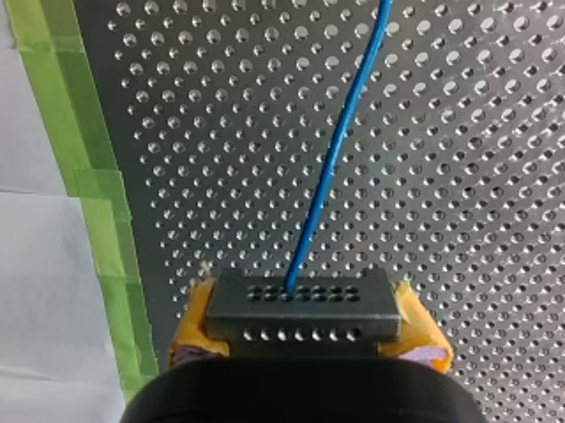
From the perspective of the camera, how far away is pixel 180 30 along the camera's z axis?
1.209 feet

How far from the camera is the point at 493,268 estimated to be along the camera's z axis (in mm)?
429

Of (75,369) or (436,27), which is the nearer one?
(436,27)

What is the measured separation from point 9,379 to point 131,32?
0.44m

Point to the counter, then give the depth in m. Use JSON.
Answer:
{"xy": [537, 177], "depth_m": 0.385}

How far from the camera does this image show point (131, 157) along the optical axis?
423mm

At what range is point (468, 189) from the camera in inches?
15.83

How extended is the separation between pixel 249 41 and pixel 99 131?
0.14m

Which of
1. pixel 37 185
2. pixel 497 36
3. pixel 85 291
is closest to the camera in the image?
pixel 497 36

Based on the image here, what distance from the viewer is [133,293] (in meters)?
0.49

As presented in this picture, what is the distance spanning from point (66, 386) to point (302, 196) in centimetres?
36.5

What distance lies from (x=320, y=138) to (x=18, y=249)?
0.30 m

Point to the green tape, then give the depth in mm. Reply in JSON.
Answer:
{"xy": [87, 133], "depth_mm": 417}

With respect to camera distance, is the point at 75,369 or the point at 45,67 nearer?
the point at 45,67

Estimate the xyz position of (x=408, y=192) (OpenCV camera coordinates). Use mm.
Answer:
(97, -14, 408)

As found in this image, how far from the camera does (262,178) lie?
416 millimetres

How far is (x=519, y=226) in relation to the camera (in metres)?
0.41

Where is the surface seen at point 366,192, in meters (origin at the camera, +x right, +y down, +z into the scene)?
(0.065, -0.014, 0.413)

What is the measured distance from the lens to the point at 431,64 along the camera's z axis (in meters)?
0.36

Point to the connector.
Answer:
(304, 304)
